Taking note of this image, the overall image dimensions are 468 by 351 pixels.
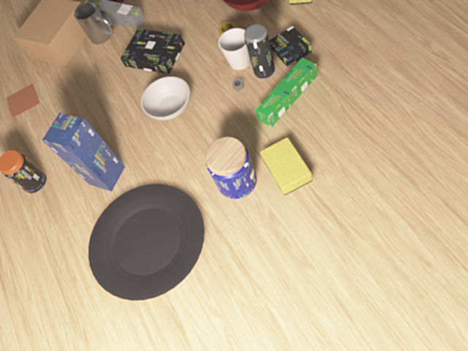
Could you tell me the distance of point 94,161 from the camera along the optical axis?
1022mm

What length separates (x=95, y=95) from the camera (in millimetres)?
1264

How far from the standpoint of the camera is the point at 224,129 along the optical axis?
112.1cm

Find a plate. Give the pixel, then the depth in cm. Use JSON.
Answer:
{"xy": [146, 242], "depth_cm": 102.1}

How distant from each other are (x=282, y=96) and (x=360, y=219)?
1.081 ft

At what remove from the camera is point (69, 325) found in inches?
38.36

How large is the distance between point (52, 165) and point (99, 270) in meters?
0.333

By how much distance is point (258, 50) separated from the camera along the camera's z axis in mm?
1077

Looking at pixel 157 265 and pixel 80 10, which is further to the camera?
pixel 80 10

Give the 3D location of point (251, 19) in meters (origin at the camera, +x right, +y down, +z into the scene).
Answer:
(0.046, -0.416, 1.271)

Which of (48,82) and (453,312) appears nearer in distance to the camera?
(453,312)

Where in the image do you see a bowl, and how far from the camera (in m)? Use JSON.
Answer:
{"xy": [166, 98], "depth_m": 1.200}

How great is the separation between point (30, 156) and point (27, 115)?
0.141m

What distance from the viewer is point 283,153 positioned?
3.332ft

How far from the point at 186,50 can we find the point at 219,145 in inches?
16.83

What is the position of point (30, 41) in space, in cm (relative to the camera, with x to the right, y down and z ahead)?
(-55.2, -36.4, 129.4)

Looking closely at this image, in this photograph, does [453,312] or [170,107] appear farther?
[170,107]

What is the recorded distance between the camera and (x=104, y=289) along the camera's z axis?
3.213 ft

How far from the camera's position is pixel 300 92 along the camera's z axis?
111.0 centimetres
